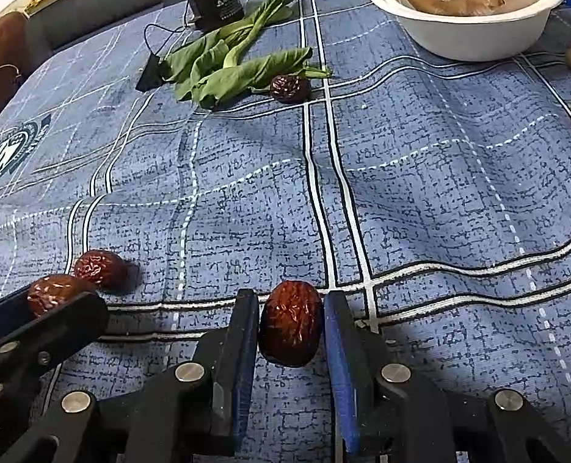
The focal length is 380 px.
**Estimate the camera's range to the spot at pixel x=520, y=227. Tell me briefly.**
Around 13.5 centimeters.

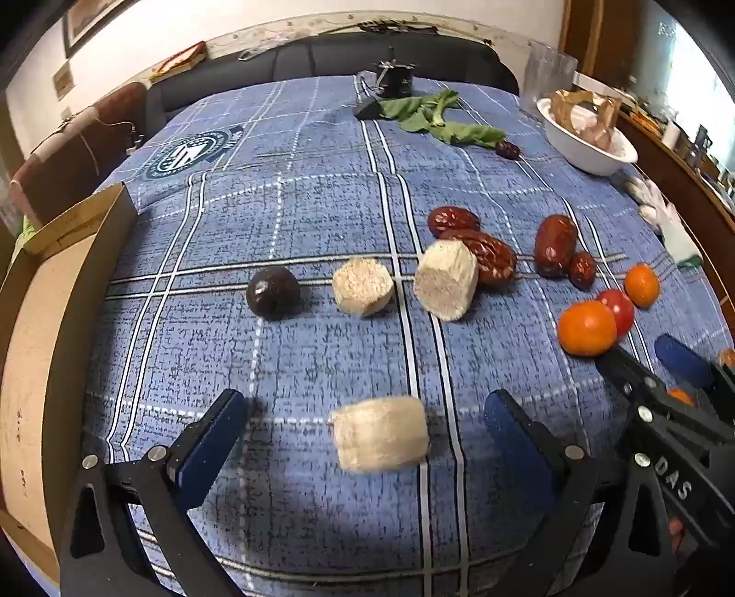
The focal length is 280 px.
**Estimate the camera's range to the spot at pixel x=504, y=129. Tell me briefly.**
Around 28.4 centimeters.

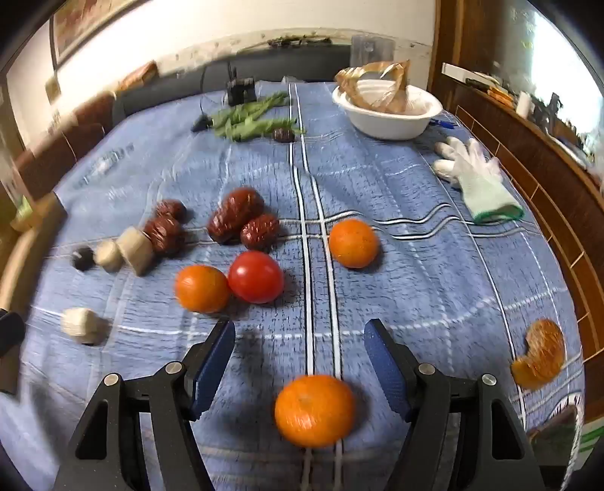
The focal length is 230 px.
**Estimate the camera's range to the spot at pixel x=311, y=295. Tell me briefly.**
Around 14.1 centimeters.

